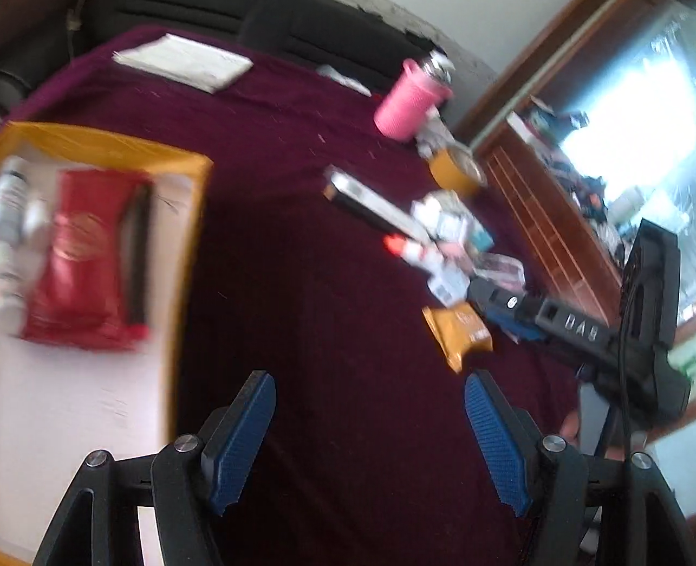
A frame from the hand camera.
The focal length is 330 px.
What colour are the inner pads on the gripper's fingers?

Blue

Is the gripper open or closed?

The gripper is open, with a wide gap between its two fingers.

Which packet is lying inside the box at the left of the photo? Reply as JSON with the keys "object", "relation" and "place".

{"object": "red packet", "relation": "in", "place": "box at the left"}

Which of the maroon cloth @ (312, 305) and the surface at (104, 208) is the camera farther from?

maroon cloth @ (312, 305)

Now determine: the orange cap @ (392, 246) or the surface at (343, 377), which is farther from the camera?

orange cap @ (392, 246)

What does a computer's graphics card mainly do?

It processes and produces the images that are shown on the screen.

